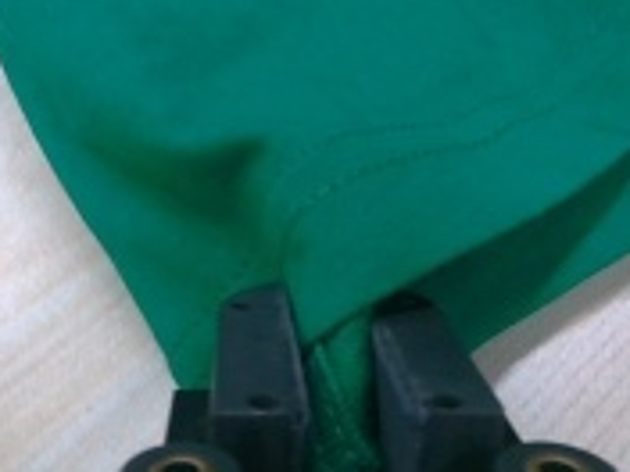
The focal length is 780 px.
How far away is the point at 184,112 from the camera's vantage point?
5.58 inches

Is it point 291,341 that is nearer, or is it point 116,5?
point 291,341

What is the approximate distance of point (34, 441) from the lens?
0.386 feet

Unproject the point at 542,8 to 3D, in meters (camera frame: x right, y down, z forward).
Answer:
(0.043, -0.043, 0.154)

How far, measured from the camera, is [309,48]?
153 millimetres

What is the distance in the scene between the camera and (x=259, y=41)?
15.6 cm

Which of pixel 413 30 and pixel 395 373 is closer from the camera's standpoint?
pixel 395 373

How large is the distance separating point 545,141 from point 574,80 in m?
0.020

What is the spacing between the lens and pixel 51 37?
0.159m

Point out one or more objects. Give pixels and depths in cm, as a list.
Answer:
- green cloth (431,62): 14.7 cm

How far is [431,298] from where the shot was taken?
4.03 inches

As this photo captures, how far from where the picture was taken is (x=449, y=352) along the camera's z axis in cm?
8.7

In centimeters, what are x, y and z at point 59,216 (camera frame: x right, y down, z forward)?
(-4.8, -0.4, 14.2)

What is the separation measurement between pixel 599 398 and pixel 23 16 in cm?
13.3

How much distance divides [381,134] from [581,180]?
0.036m

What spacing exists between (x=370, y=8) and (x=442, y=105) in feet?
0.107

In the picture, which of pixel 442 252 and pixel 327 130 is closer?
pixel 442 252

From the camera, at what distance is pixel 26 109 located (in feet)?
0.505
